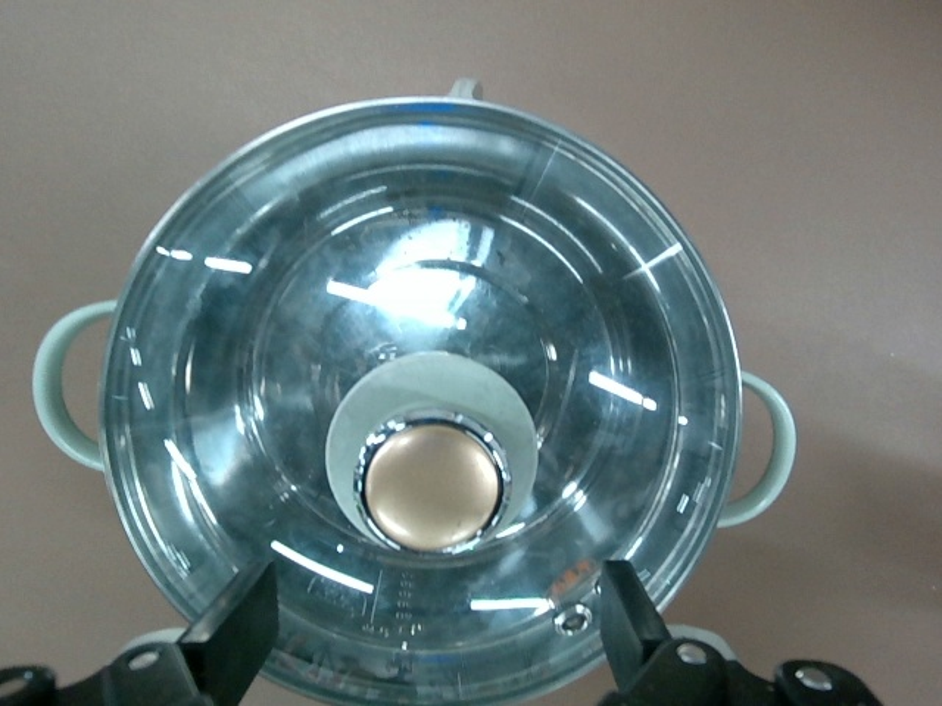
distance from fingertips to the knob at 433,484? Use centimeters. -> 2.6 cm, roughly.
